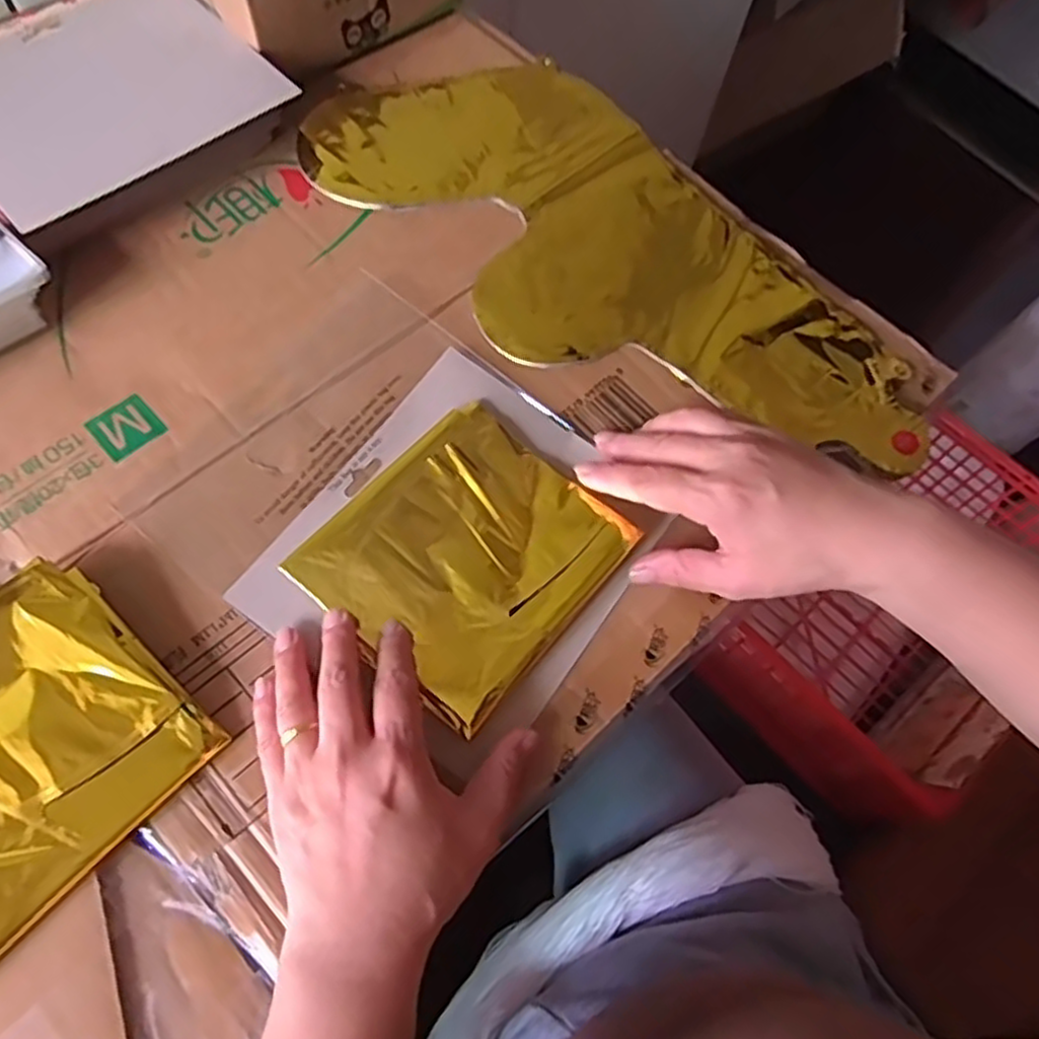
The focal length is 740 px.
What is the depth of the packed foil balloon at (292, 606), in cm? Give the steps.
Edges: (476, 357), (265, 633)
Actual size ≈ 18.7 cm
Size in the image = √((476 - 265)² + (633 - 357)²) = 347 px
Depth = focal length · actual size / size in the image = 740 · 18.7 / 347 = 39.9 cm
